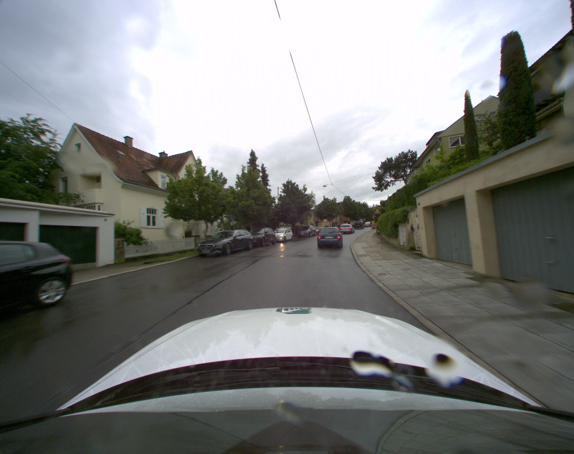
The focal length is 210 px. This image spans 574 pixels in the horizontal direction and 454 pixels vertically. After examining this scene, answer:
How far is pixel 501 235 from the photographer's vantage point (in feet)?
16.9

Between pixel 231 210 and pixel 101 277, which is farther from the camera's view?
pixel 231 210

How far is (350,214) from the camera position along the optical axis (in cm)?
7333

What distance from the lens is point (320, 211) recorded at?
53.5m

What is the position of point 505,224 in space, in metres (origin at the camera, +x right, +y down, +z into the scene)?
(5.03, -0.04, 5.04)

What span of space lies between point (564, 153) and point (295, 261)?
7879mm

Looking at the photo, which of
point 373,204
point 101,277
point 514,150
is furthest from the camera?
point 373,204

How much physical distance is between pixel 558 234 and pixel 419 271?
3.00m

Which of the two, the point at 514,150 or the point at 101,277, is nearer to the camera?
the point at 514,150

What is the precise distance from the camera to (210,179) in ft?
50.5

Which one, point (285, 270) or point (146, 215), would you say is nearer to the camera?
point (285, 270)

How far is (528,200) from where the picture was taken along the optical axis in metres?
4.45

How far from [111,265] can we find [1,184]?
8.71 m

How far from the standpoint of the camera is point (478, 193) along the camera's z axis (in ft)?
17.9

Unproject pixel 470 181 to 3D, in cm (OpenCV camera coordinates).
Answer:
(467, -114, 560)

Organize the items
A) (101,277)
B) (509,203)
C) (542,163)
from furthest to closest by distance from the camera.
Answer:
1. (101,277)
2. (509,203)
3. (542,163)

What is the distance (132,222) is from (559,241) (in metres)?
21.5

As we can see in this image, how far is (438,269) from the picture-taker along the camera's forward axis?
21.4 feet

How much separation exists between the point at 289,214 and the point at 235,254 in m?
21.7

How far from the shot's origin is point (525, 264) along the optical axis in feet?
15.0

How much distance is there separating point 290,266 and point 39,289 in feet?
21.3

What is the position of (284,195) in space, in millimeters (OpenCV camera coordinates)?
(-955, -4322, 30946)

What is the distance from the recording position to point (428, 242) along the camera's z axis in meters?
8.32
